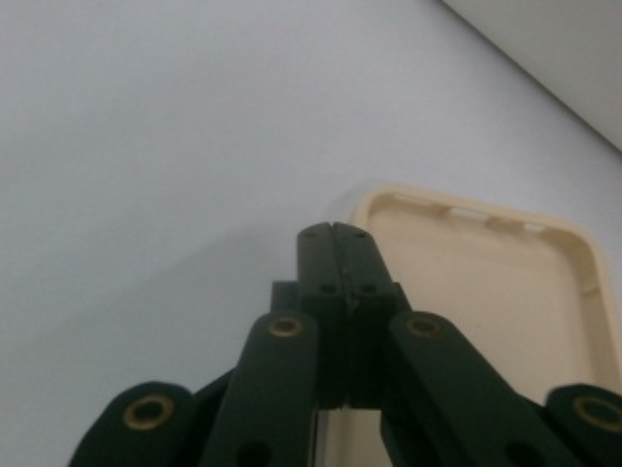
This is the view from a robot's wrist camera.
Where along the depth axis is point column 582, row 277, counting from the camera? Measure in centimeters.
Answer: 14.2 centimeters
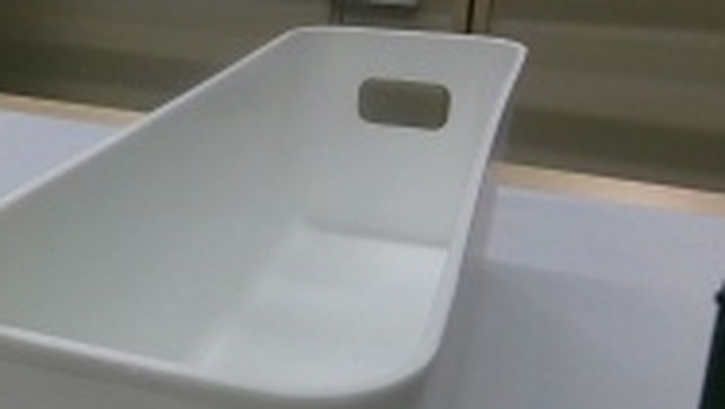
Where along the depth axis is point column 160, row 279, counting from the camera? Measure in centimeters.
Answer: 25.8 centimeters
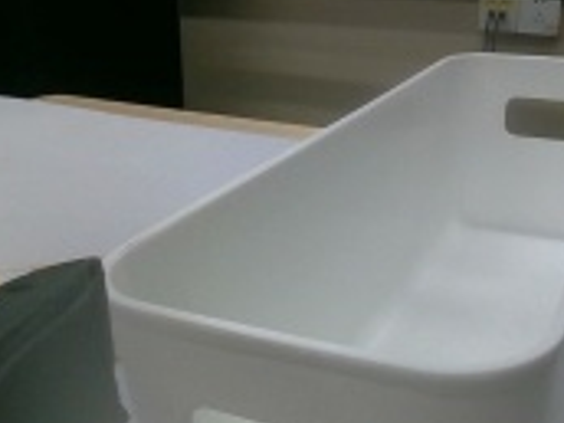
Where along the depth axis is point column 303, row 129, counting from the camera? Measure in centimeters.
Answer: 65.6 centimeters
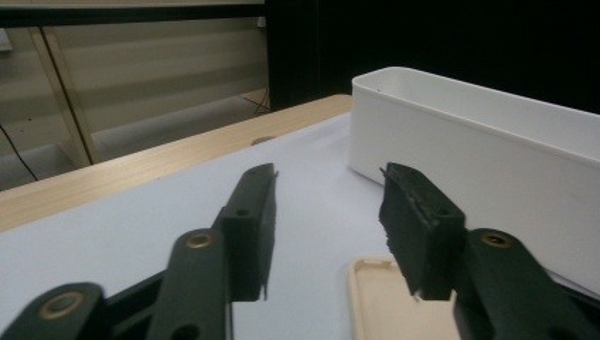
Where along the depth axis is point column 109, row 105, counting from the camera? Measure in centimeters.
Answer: 124.0 centimeters
